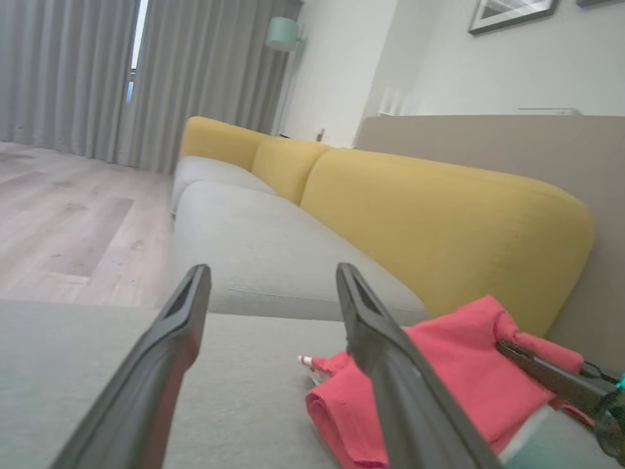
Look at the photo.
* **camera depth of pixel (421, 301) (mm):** 807
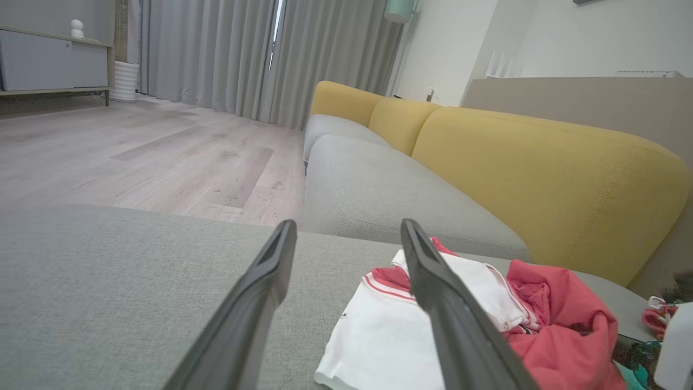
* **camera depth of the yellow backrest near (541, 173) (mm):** 754
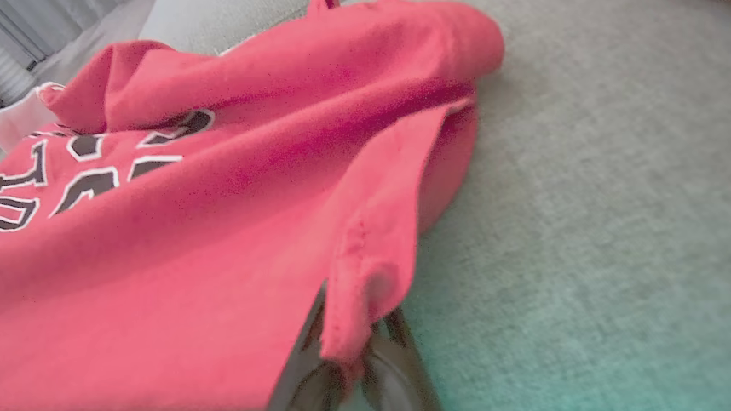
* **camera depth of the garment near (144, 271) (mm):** 138
